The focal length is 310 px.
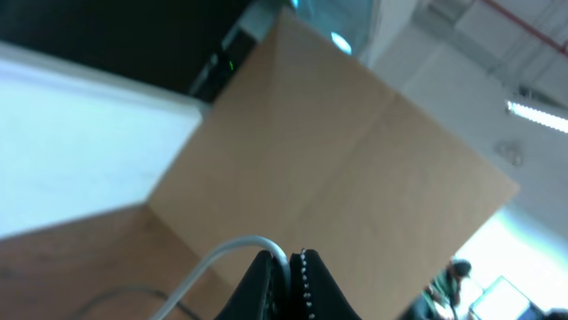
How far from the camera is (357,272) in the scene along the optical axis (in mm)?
883

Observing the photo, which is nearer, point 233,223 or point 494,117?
point 233,223

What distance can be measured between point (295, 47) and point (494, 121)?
8.953 ft

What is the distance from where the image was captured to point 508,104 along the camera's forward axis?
2751mm

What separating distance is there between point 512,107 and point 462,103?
427 mm

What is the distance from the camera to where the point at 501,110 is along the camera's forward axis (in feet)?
9.134

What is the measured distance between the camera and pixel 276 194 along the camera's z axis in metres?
0.919

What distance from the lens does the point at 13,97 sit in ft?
1.467

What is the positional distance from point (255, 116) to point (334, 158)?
26.6 centimetres

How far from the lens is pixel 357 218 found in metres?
0.873

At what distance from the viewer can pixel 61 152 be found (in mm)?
589

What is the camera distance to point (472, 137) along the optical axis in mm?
2848

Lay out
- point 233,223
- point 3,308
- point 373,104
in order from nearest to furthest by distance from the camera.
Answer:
point 3,308 < point 373,104 < point 233,223

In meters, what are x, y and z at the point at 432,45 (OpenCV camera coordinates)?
(1.428, -1.101, 2.899)

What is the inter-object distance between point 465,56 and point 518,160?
107.5 cm

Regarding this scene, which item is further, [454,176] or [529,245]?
[529,245]

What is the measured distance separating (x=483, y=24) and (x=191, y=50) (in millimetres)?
2984

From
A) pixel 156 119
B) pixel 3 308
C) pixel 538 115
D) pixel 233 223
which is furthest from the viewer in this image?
pixel 538 115

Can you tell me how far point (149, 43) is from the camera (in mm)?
687

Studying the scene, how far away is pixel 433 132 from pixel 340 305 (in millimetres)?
860

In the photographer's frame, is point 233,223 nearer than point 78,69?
No

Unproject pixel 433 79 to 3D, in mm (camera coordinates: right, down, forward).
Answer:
(1450, -777, 2913)

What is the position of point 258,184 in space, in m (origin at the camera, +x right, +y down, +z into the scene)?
(-0.078, 0.073, 0.930)
